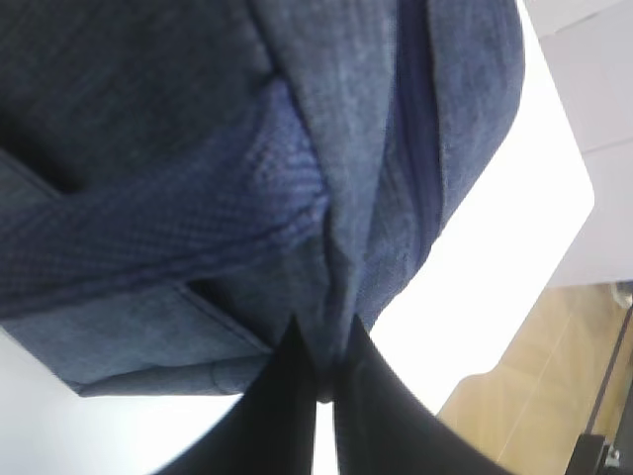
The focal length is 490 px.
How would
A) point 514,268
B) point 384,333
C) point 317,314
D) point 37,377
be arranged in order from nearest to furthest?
point 317,314 → point 37,377 → point 384,333 → point 514,268

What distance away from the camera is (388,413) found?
0.249ft

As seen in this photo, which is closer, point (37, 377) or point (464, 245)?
point (37, 377)

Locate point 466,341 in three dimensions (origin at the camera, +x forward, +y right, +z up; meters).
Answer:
(0.385, 0.118, -0.095)

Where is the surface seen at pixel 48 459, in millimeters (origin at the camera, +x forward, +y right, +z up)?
(189, -103, -92)

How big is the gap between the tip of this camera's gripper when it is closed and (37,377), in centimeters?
13.5

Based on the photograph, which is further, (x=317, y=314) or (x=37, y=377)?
(x=37, y=377)

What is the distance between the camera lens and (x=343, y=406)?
8.6 centimetres

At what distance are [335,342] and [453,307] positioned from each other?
0.305 m

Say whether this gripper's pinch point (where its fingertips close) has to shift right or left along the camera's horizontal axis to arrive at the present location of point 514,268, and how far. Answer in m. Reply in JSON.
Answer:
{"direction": "right", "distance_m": 0.184}

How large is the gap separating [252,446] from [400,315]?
279mm

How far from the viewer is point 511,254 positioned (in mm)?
461

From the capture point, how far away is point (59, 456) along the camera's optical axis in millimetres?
192

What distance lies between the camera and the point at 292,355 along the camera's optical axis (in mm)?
94

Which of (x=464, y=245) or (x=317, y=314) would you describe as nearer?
(x=317, y=314)

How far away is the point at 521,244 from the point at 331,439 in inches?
11.59

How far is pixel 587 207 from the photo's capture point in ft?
2.023

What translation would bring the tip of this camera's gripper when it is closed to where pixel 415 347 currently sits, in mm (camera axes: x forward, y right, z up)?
(222, 67, -57)

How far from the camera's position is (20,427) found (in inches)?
7.24

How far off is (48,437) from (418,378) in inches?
9.05

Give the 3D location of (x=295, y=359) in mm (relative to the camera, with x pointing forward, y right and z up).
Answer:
(93, -4, -26)

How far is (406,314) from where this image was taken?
0.341 meters

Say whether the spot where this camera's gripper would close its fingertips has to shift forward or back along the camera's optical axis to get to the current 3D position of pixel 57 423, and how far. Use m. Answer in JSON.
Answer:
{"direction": "forward", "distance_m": 0.074}

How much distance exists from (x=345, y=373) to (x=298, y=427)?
18 mm

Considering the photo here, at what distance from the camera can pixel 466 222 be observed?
414 mm

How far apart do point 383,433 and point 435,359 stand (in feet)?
0.994

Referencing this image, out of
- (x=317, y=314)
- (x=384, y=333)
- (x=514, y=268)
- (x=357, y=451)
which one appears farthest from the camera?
(x=514, y=268)
